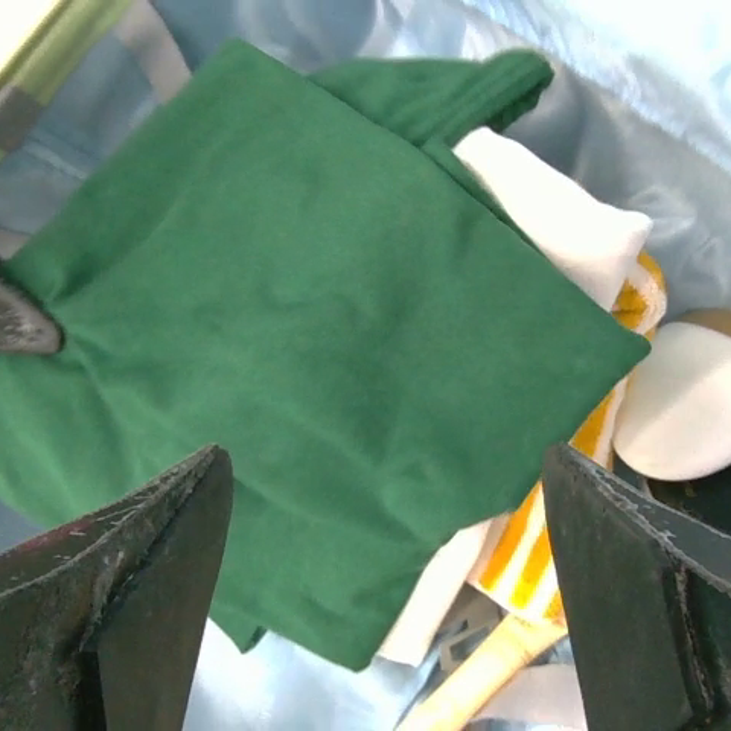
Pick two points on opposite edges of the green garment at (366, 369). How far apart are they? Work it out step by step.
Real size ≈ 21.4 cm
Opposite edges: (126, 143), (513, 508)
Apparent size = √((513 - 126)² + (508 - 143)²) = 532 px
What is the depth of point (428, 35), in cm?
36.5
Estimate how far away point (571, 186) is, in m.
0.21
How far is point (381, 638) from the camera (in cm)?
29.7
